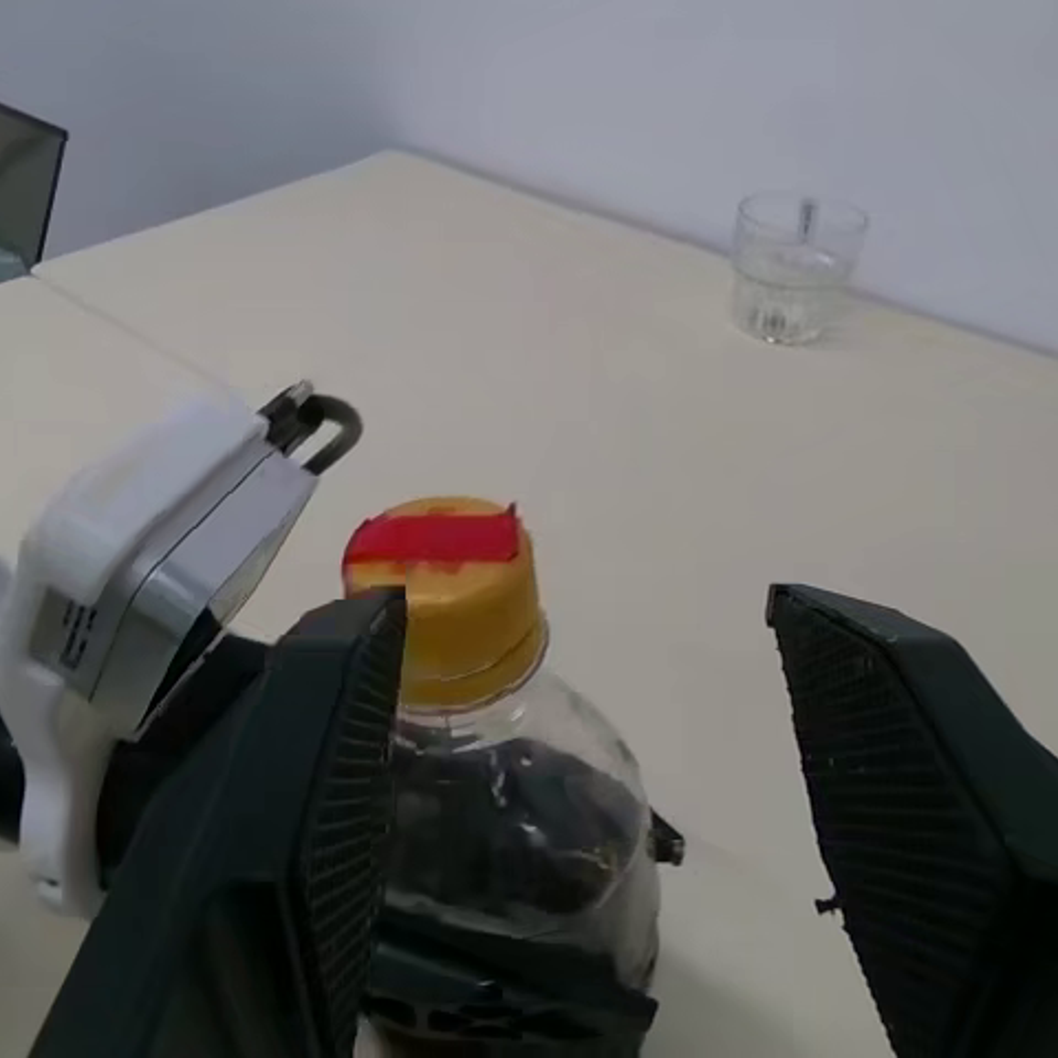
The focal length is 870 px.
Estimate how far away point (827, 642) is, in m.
0.088
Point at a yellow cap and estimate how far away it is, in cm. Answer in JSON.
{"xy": [455, 552], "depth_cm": 12.1}
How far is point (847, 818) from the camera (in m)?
0.081
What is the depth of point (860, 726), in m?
0.080
